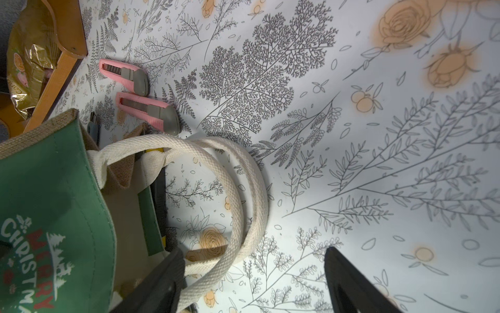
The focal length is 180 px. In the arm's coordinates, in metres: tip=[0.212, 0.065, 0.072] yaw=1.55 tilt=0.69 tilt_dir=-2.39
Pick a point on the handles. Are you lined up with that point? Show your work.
Handles: at (230, 185)
Where the gripper would land if it went straight down: (291, 221)
Offset right in the image: about -0.057 m
Offset up in the image: about 0.028 m
Image right, in the arm's axes = (cos(yaw), sin(yaw)) = (cos(1.55), sin(1.55)) = (0.021, 1.000)
Image up, in the arm's axes = (-sin(yaw), cos(yaw)) = (-1.000, 0.021)
Move = offset right * image right + offset up * image up = -0.057 * (0.021, 1.000) + 0.028 * (-1.000, 0.021) = (-0.029, -0.056) m
Goal = tip + move = (0.212, 0.065) + (-0.029, -0.056) = (0.183, 0.009) m
Distance to move = sqrt((-0.029)^2 + (-0.056)^2) = 0.063 m
Lined up (within 0.02 m)? 0.063 >= 0.02, so no
